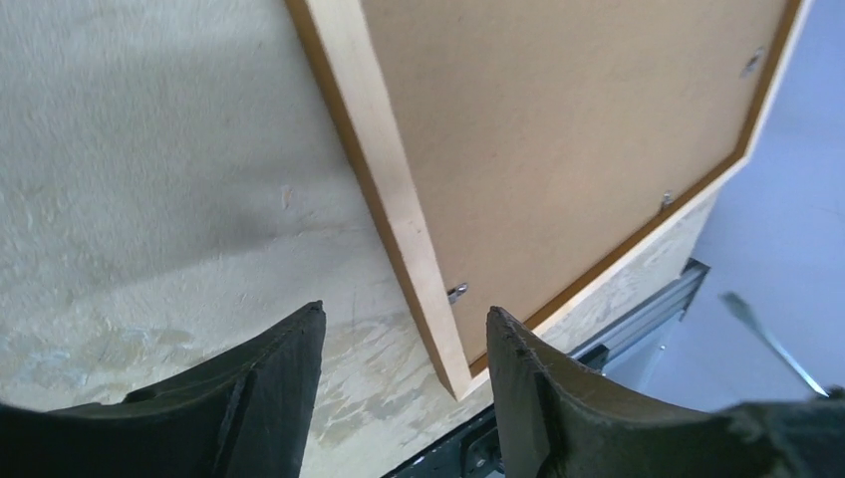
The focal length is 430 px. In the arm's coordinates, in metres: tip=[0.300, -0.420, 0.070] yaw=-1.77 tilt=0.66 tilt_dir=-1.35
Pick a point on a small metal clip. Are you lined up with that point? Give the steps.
Small metal clip: at (458, 291)
Where the gripper would land if lowered straight down: (339, 243)
Gap right in the image ≈ 0.061 m
Gap up in the image ≈ -0.048 m
Image right, in the arm's axes = (cos(yaw), sin(yaw)) = (cos(-1.77), sin(-1.77)) = (-0.198, -0.980)
Image up, in the arm's axes = (-sin(yaw), cos(yaw)) = (0.980, -0.198)
Move = gap right · image right + gap up · image up = 0.061 · (-0.198, -0.980) + (-0.048) · (0.980, -0.198) = (-0.059, -0.050) m
Target = tip + move = (0.300, -0.420) + (-0.059, -0.050) = (0.241, -0.470) m
Distance to move = √((-0.059)² + (-0.050)²) = 0.077 m
Lined up (within 0.02 m)? 0.077 ≥ 0.02, so no
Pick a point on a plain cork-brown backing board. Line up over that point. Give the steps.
Plain cork-brown backing board: at (529, 112)
Where the gripper would land if lowered straight down: (339, 243)
Gap right in the image ≈ 0.094 m
Gap up in the image ≈ 0.044 m
Image right, in the arm's axes = (cos(yaw), sin(yaw)) = (cos(-1.77), sin(-1.77)) = (-0.198, -0.980)
Image up, in the arm's axes = (-sin(yaw), cos(yaw)) = (0.980, -0.198)
Move = gap right · image right + gap up · image up = 0.094 · (-0.198, -0.980) + 0.044 · (0.980, -0.198) = (0.025, -0.101) m
Target = tip + move = (0.300, -0.420) + (0.025, -0.101) = (0.325, -0.521) m
Distance to move = √(0.025² + (-0.101)²) = 0.104 m
Lined up already (within 0.02 m)? 0.104 ≥ 0.02, so no
